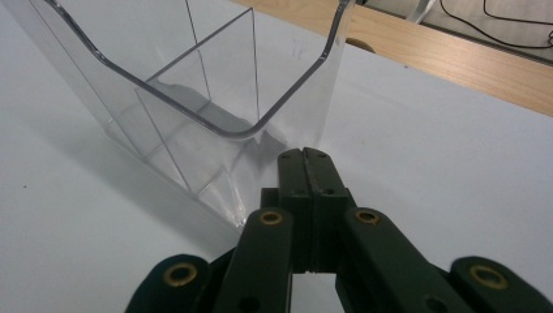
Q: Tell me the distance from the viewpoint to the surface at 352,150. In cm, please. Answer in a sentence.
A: The camera sees the surface at 352,150 at a depth of 17.6 cm.
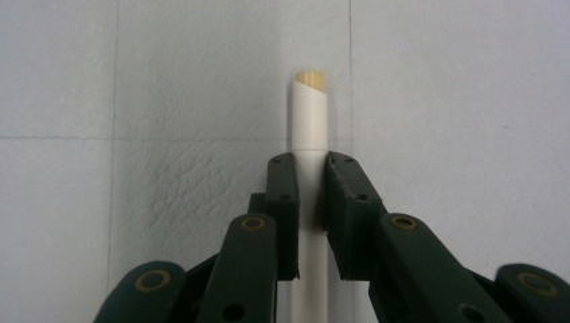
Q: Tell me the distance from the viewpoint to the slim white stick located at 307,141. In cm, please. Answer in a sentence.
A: The camera sees the slim white stick located at 307,141 at a depth of 9.2 cm.
